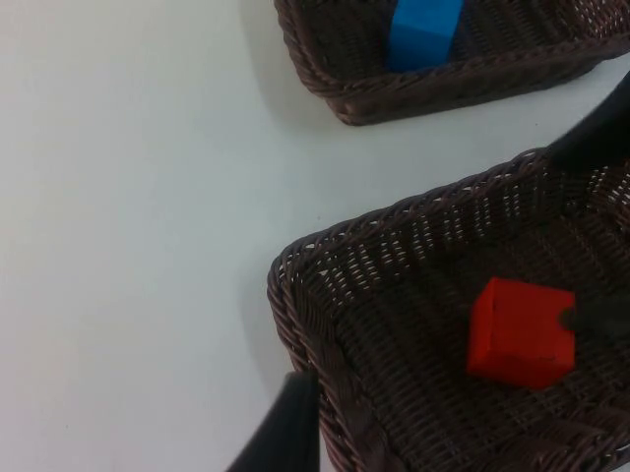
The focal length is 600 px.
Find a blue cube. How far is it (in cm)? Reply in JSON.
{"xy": [424, 31], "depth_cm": 47.1}
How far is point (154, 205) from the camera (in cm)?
47.3
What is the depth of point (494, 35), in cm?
54.0
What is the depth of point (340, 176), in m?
0.486
